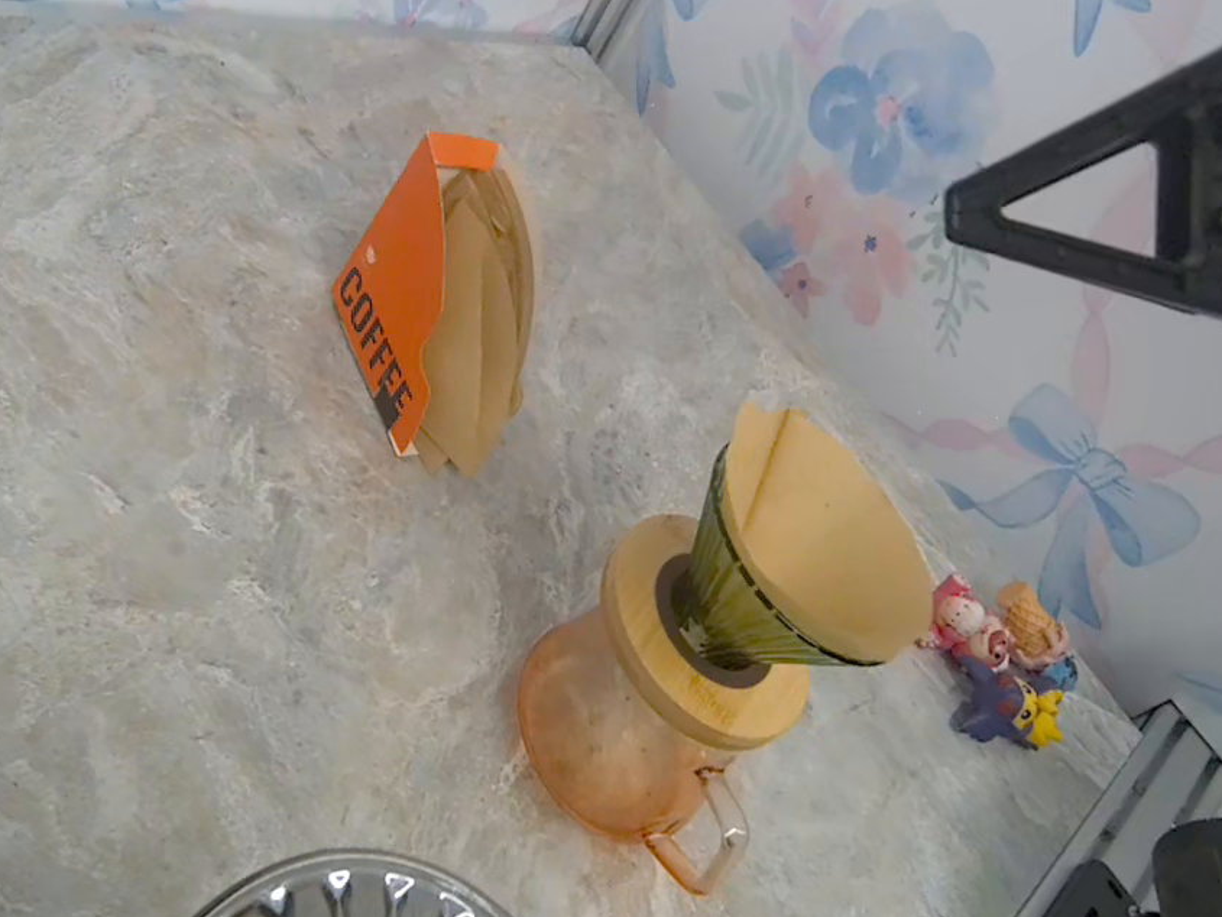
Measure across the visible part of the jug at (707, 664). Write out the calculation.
Real size ≈ 18.7 cm
Edge pixels: (581, 822), (863, 469)
Apparent size = √((863 - 581)² + (822 - 469)²) = 452 px
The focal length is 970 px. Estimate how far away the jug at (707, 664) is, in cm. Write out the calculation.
Distance from the camera = focal length × real size / apparent size = 970 × 18.7 / 452 = 40.1 cm
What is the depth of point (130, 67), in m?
0.618
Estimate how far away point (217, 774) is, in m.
0.391
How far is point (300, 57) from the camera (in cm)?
71.2
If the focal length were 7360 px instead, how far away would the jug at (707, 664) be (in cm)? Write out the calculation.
Distance from the camera = focal length × real size / apparent size = 7360 × 18.7 / 452 = 304.5 cm
